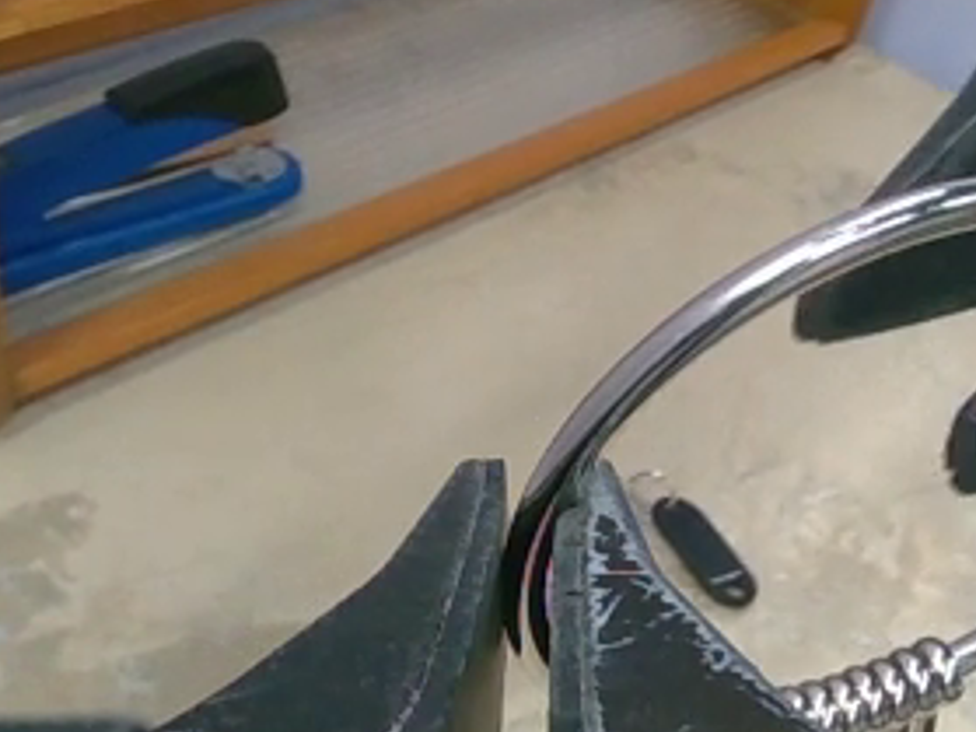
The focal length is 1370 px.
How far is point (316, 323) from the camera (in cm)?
51.5
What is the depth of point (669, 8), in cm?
75.4
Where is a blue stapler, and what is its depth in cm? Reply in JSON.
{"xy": [131, 173], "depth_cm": 49.8}
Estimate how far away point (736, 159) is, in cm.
65.9
